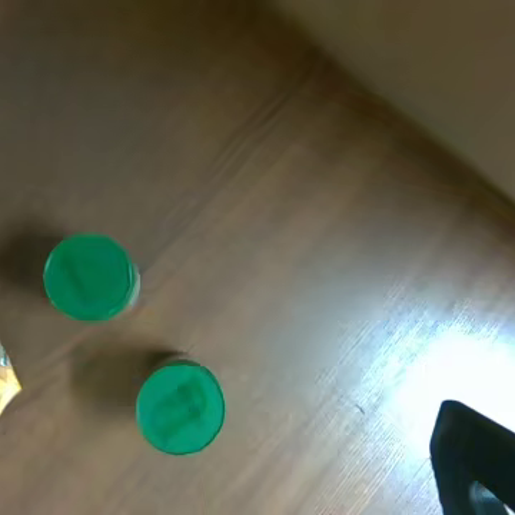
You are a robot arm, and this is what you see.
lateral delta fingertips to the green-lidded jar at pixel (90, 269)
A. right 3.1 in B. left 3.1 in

B

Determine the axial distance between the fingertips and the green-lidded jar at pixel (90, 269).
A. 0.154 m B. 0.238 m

B

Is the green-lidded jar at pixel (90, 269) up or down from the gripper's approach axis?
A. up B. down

B

